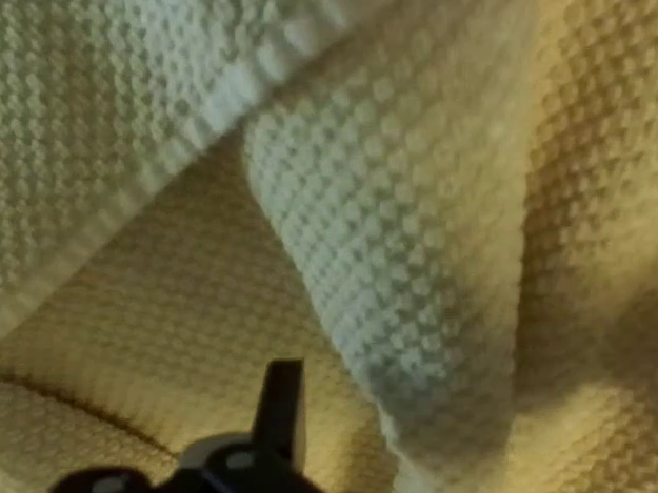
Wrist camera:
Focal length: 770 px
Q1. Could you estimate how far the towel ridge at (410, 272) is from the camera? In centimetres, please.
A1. 14.7 centimetres

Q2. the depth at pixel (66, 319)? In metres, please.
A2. 0.204 metres

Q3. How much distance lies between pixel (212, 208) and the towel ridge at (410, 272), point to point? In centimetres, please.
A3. 5.6 centimetres

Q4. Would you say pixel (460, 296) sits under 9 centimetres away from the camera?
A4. No

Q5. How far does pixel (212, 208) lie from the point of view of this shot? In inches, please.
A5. 7.1 inches

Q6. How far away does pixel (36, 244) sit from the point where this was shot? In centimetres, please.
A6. 18.6 centimetres

